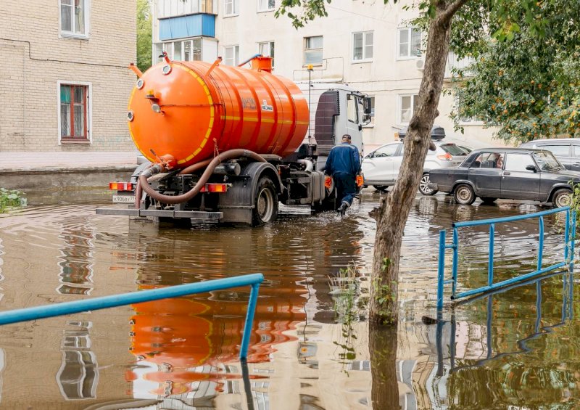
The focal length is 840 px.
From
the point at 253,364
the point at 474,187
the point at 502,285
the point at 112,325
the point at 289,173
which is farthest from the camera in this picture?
the point at 474,187

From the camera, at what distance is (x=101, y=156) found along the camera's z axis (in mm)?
26438

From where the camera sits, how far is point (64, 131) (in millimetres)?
25672

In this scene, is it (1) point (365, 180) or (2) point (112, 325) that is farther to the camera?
(1) point (365, 180)

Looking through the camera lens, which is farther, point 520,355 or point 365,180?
point 365,180

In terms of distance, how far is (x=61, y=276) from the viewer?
960cm

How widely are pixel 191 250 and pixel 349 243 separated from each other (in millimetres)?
2568

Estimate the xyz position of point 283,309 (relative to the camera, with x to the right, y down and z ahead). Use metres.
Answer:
(-0.06, 0.98, 7.92)

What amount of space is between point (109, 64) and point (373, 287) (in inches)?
826

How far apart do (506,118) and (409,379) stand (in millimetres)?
22408

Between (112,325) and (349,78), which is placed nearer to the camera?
(112,325)

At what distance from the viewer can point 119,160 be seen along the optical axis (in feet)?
88.9

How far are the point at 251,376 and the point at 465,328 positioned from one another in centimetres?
240

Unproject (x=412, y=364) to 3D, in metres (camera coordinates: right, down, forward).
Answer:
(0.88, 1.15, 6.07)

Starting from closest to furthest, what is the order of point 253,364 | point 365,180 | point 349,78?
1. point 253,364
2. point 365,180
3. point 349,78

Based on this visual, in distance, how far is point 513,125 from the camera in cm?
2666

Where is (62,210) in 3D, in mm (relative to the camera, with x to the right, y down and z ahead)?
(-4907, 125, 18219)

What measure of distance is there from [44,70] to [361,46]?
18220 millimetres

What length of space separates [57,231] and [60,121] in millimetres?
11913

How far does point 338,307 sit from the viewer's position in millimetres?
7906

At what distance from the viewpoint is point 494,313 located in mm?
7922

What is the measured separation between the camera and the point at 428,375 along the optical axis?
228 inches

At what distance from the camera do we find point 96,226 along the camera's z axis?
15211 millimetres
